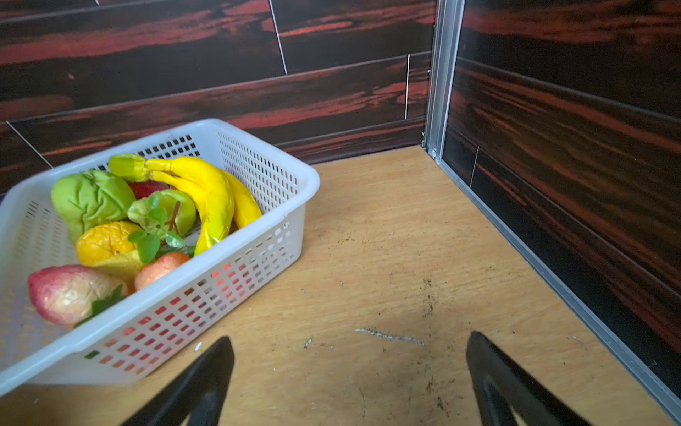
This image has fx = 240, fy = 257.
i need the depth for pixel x=76, y=94
In millimetres, please. Number only.
Answer:
378
Distance of pixel x=437, y=247 from the lens in millimetres? Number only.
Answer:
293
I'm trying to figure out if pixel x=203, y=40 or pixel x=395, y=137 is closer to the camera. Which?
Answer:
pixel x=203, y=40
Find the difference in distance from the camera, pixel x=344, y=70 versus pixel x=297, y=359. In millimetres, please. Number only.
Answer:
211
Would you say pixel x=192, y=72 lies more than 620 mm from where the camera is? (Y/N)
Answer:
N.
Measure how far pixel x=297, y=359 and pixel x=437, y=247 are from each other. In millimetres, please. Number only.
Answer:
193
